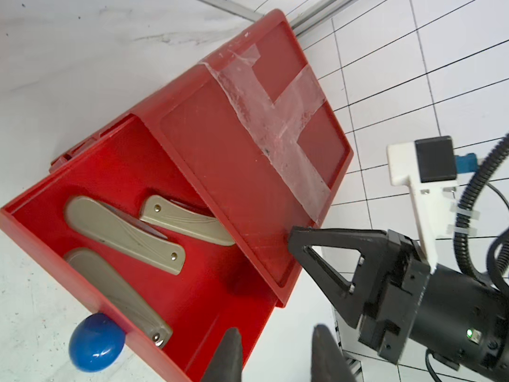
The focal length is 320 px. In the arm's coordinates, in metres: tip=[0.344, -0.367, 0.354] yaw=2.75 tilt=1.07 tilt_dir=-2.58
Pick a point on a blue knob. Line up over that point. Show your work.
Blue knob: at (95, 340)
Going straight down, the gripper lands at: (95, 306)
Offset right in the picture ~ 0.005 m
Offset up in the picture ~ -0.018 m
Picture right, in the arm's axes = (cos(yaw), sin(yaw)) = (cos(2.75), sin(2.75)) = (-0.924, 0.382)
Picture up, in the arm's axes = (-sin(yaw), cos(yaw)) = (-0.382, -0.924)
Move = offset right * picture right + offset up * picture up = 0.005 * (-0.924, 0.382) + (-0.018) * (-0.382, -0.924) = (0.002, 0.019) m
Goal = tip + move = (0.344, -0.367) + (0.002, 0.019) = (0.346, -0.348) m
Distance to move = sqrt(0.002**2 + 0.019**2) = 0.019 m
Lined up to begin with (within 0.02 m)? 0.019 < 0.02, so yes
